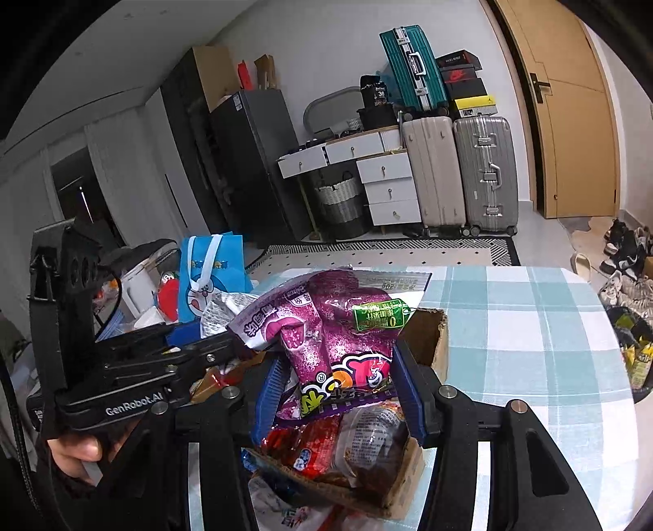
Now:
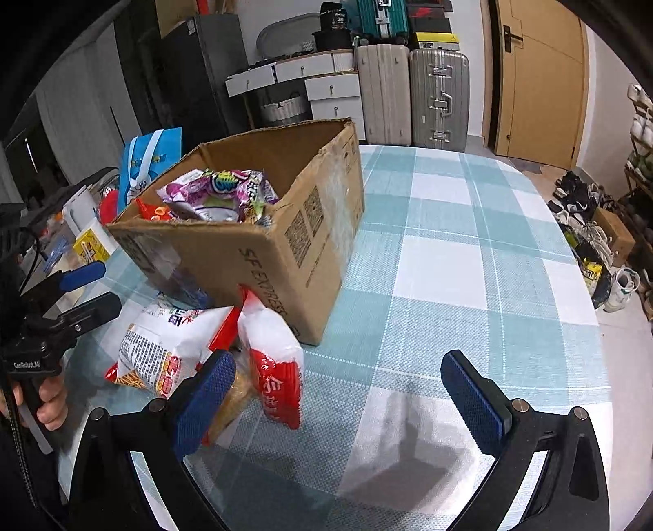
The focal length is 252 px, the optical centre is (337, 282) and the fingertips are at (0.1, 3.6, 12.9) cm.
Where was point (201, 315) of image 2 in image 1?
[309, 518]
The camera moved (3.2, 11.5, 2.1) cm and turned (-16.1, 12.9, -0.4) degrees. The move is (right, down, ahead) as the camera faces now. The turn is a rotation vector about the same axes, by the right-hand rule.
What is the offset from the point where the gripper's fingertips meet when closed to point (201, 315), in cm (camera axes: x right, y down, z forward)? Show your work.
In image 1: (309, 518)
Lens distortion: too large to triangulate
Depth by eye ~ 14.2 cm
Right of the camera ~ -8.7 cm
Down from the camera ~ 2.1 cm
Offset = (right, down, depth) - fingertips = (-8.7, 2.1, 14.2) - (0.1, 3.6, 12.9) = (-8.8, -1.5, 1.3) cm
Would the fingertips close on that exact spot? no
